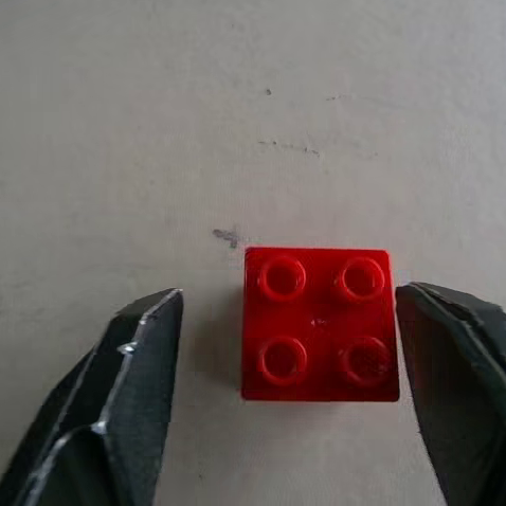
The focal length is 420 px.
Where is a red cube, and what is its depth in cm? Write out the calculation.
Position in the image: (318, 323)
Edges: (242, 323), (394, 325)
Size in the image = √((394 - 242)² + (325 - 323)²) = 152 px
Real size ≈ 3.5 cm
Distance = focal length · real size / size in the image = 420 · 3.5 / 152 = 9.7 cm
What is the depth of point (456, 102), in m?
0.142
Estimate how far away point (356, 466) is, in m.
0.102
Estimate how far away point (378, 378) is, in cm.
9.2
